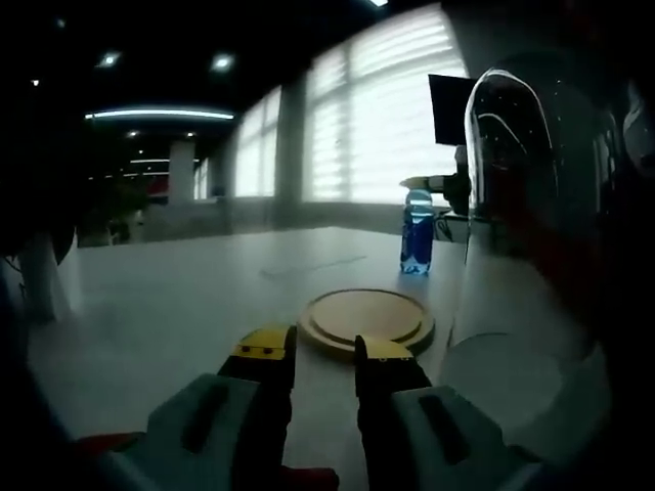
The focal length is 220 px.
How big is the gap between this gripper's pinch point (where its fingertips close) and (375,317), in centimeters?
14.5

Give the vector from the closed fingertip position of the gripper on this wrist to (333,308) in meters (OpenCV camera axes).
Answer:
(0.003, 0.045, 0.151)

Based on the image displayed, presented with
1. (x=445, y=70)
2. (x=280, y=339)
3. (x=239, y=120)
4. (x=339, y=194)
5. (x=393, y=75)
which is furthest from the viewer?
(x=239, y=120)

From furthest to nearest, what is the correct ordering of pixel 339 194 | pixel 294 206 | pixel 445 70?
pixel 294 206, pixel 339 194, pixel 445 70

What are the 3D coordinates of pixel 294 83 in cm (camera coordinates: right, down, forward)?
(-55.5, -221.2, 253.1)

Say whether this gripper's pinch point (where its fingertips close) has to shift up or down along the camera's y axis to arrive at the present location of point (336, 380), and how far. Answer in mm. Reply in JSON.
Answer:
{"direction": "down", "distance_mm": 77}

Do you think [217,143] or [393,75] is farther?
[217,143]

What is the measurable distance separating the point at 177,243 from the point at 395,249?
2.921ft

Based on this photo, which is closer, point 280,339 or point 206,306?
point 280,339

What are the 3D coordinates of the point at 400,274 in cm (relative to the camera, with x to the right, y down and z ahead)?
(15.4, 8.7, 46.6)

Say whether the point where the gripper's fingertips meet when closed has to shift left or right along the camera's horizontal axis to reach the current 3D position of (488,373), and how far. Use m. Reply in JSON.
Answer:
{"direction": "right", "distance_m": 0.153}

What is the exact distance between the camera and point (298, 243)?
831mm

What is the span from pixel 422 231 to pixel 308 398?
396 mm

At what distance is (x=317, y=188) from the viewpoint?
2281mm

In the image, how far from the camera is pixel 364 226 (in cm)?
185.8

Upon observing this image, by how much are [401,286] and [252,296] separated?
0.892 feet

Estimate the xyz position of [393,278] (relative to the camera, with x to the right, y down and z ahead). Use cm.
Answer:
(12.8, 9.0, 43.7)

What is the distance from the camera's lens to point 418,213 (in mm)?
437

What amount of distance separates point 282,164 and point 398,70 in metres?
1.907

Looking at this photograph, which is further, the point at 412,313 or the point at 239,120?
the point at 239,120

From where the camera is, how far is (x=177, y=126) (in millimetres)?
3283

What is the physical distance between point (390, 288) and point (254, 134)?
3922 mm

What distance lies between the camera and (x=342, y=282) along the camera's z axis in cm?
41.7

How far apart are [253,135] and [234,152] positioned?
0.885 meters

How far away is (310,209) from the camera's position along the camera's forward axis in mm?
2386

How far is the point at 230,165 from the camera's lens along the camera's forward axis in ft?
13.805

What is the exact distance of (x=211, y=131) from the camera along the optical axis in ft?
12.923
